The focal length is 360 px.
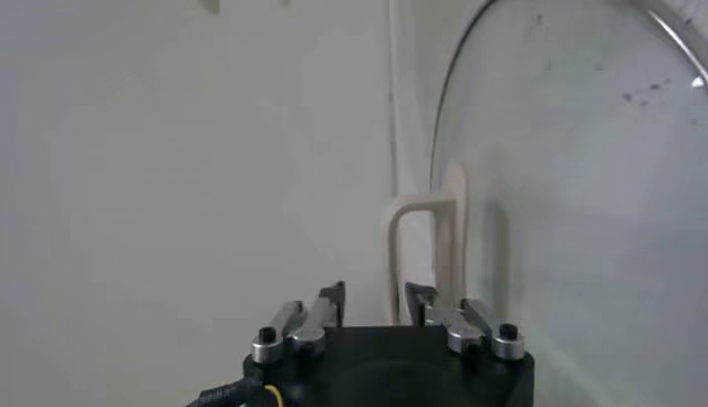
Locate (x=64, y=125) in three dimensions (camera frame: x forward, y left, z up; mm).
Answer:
(535, 436, 121)

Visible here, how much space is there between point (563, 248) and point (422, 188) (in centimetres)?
26.2

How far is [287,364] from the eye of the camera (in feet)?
0.478

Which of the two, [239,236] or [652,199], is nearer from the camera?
[652,199]

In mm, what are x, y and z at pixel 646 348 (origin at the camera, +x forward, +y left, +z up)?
(119, -95, -47)

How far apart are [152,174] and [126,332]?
0.892ft

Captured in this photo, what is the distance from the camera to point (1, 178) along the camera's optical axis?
53.7 centimetres

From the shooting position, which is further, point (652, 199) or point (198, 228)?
point (198, 228)

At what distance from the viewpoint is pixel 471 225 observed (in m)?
0.278

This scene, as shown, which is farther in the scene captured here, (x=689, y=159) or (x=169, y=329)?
(x=169, y=329)

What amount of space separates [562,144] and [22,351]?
0.812 meters

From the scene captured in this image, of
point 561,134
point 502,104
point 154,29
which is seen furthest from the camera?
point 154,29

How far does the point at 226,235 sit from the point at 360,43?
0.366 metres

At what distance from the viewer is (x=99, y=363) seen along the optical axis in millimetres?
608

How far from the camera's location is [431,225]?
401mm

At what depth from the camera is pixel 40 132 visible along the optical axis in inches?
20.95

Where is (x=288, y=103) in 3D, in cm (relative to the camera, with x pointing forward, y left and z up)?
(55.9, 10.7, 15.9)

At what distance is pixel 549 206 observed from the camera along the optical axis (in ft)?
0.546

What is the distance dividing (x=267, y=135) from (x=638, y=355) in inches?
20.77

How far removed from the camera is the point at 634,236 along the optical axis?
0.120 m

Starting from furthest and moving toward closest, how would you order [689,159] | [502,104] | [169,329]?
1. [169,329]
2. [502,104]
3. [689,159]

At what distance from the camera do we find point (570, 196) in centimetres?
15.1

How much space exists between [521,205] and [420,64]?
244 mm
